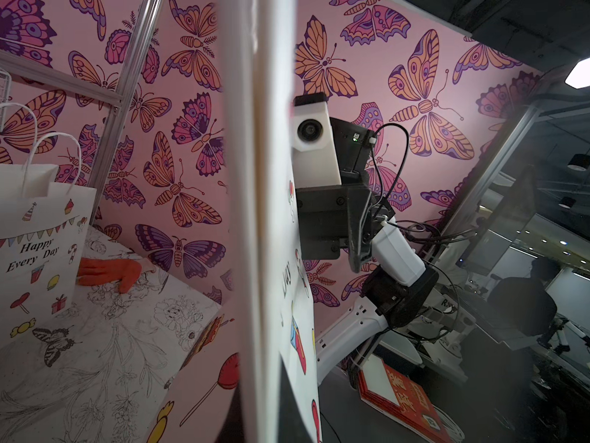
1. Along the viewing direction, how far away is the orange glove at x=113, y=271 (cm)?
62.3 centimetres
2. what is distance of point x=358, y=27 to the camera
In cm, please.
65.4 centimetres
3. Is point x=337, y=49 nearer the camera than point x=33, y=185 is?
no
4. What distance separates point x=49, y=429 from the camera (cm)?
32.7 centimetres
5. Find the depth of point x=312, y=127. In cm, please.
21.3 centimetres
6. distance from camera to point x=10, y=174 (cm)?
35.7 centimetres
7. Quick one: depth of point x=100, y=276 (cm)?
59.0 centimetres
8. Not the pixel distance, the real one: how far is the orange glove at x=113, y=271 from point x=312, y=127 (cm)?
68.3 centimetres
